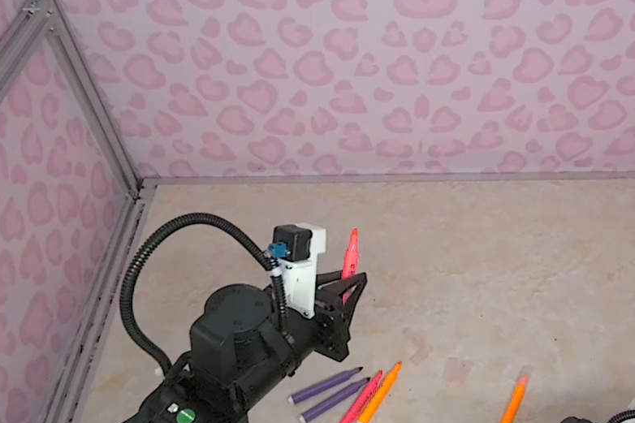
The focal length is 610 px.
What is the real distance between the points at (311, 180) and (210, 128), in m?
0.221
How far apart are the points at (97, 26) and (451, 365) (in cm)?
80.4
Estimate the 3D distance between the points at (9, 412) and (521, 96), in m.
0.981
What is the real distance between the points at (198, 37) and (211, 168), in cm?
29.8
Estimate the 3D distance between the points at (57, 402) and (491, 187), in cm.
86.0
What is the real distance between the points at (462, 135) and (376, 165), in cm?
18.7
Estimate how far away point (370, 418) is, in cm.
91.2
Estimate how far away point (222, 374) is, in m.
0.520
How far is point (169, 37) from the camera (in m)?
1.025
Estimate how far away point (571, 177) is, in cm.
125.9
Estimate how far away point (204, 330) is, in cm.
51.0
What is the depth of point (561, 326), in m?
1.019
